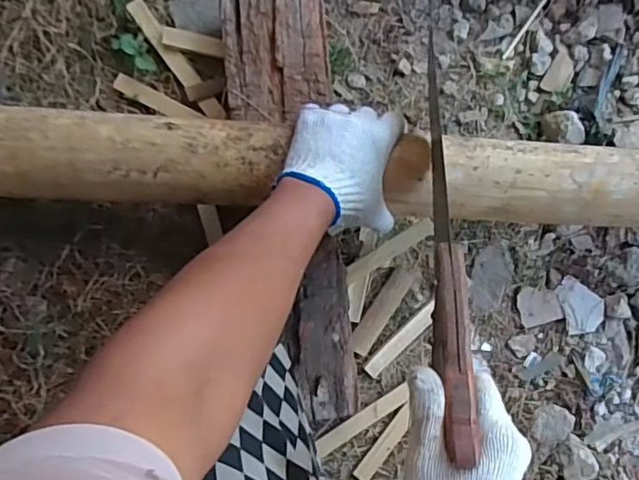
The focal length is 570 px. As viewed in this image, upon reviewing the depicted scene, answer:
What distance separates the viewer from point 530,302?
688mm

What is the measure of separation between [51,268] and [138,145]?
196 mm

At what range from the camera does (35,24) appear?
0.773 m

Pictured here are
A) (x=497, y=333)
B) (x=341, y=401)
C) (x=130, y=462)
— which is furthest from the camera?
(x=497, y=333)

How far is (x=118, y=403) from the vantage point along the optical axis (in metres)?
0.259

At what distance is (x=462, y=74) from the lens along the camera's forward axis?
0.753 meters

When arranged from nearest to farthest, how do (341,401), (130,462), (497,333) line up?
(130,462) < (341,401) < (497,333)

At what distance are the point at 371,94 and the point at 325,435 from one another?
42.8cm

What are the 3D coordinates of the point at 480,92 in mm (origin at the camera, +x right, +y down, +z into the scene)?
(215, -190, 749)

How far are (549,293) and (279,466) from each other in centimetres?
43.0

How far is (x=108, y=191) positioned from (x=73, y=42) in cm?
24.2

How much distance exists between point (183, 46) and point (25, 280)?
1.055 feet

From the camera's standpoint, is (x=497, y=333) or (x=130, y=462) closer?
(x=130, y=462)

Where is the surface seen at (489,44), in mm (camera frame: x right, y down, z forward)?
(229, -253, 757)

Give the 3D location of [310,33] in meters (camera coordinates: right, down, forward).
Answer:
(-0.002, -0.230, 0.697)

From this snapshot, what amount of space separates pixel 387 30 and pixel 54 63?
0.396 metres

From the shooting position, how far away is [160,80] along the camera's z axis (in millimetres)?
743

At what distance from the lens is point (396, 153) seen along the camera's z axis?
1.896ft

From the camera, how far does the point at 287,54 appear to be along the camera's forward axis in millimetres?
692

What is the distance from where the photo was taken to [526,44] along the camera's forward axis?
752 millimetres

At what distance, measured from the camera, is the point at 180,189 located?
2.006ft

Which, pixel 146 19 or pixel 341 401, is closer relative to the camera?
pixel 341 401

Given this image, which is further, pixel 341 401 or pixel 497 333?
pixel 497 333
